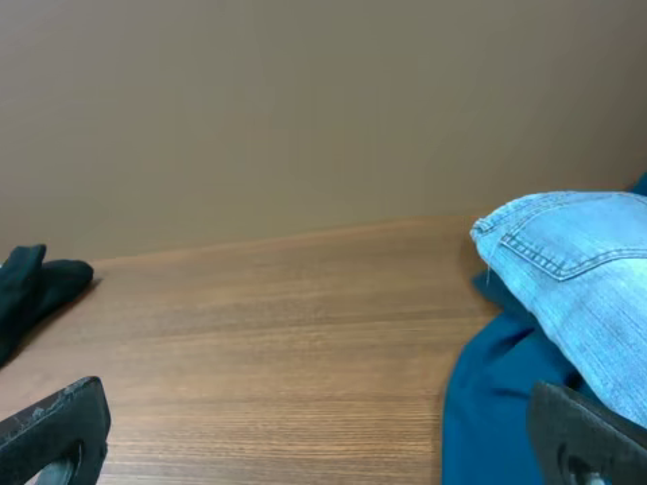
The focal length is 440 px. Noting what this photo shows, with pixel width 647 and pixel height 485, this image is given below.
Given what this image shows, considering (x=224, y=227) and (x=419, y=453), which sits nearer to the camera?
(x=419, y=453)

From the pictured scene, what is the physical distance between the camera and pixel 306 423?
0.328 m

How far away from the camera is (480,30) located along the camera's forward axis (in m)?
0.484

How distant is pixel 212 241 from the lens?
2.266 feet

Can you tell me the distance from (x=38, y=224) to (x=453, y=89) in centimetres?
68.3

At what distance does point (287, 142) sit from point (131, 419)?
375 mm

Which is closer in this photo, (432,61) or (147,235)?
(432,61)

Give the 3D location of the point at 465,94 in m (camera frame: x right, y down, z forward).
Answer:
(0.171, -0.178, 0.522)

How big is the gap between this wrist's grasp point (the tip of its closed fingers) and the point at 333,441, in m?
0.239

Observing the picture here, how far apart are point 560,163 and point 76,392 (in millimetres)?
592

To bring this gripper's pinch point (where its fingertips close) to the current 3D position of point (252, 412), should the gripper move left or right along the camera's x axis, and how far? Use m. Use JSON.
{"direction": "left", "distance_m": 0.057}

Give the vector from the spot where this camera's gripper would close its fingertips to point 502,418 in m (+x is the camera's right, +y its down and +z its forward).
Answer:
(0.109, 0.073, 0.171)

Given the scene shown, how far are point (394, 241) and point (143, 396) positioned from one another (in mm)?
334

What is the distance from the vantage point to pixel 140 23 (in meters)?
0.535

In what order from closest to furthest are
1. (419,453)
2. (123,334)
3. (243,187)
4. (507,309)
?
(419,453) < (507,309) < (123,334) < (243,187)

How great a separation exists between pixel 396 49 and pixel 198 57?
0.803 feet

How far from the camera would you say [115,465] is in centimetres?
33.3

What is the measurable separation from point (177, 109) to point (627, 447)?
2.005 ft

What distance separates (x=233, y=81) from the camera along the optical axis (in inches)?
21.86

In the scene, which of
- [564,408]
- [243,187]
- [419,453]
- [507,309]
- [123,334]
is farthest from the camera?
[243,187]

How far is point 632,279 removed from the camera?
282mm

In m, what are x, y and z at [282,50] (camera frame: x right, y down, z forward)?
(-0.050, -0.232, 0.527)

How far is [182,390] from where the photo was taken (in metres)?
0.395

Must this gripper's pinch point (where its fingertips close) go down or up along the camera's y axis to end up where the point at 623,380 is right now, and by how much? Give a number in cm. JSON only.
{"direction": "down", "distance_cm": 4.4}

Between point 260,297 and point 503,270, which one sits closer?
point 503,270

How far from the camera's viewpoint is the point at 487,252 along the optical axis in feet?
1.409

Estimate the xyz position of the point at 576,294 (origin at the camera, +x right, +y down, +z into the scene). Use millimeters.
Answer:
(181, 37, 310)
